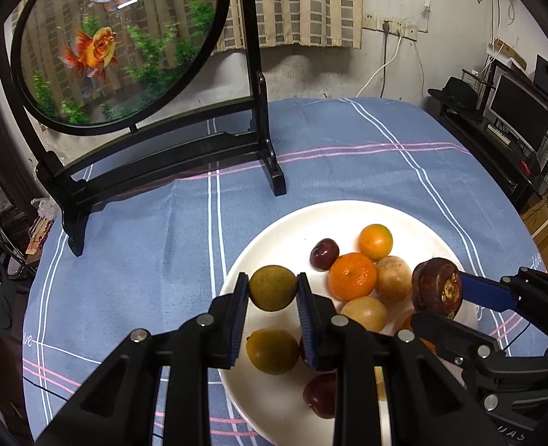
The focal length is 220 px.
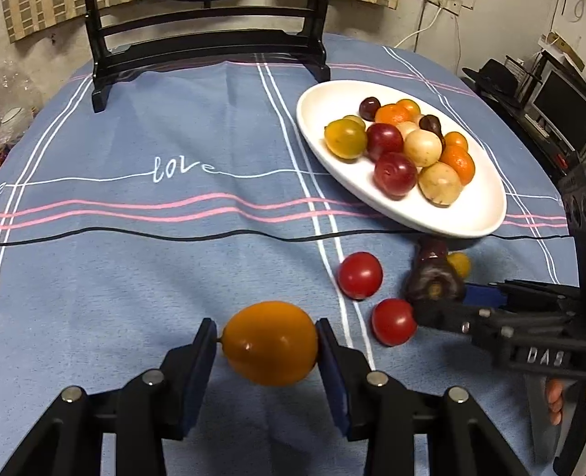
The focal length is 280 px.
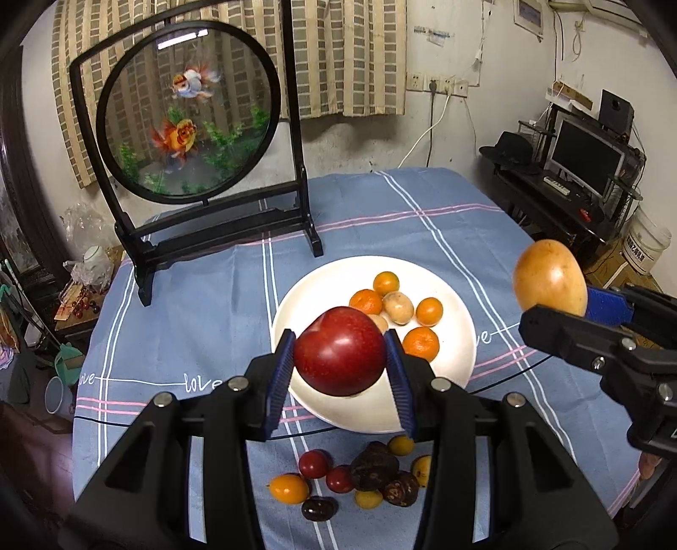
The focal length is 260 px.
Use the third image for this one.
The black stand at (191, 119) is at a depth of 29 cm.
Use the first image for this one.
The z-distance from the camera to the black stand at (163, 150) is 27 cm.
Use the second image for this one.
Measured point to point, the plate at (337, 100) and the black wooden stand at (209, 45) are 22 cm apart.
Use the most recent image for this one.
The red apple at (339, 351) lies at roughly 10 cm from the camera.
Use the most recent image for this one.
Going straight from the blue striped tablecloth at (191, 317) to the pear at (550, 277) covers 42 cm.
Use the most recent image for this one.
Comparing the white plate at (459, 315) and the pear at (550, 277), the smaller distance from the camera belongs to the pear.
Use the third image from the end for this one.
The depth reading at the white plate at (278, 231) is 22 cm.
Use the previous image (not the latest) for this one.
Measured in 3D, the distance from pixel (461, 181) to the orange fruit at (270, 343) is 27 cm.
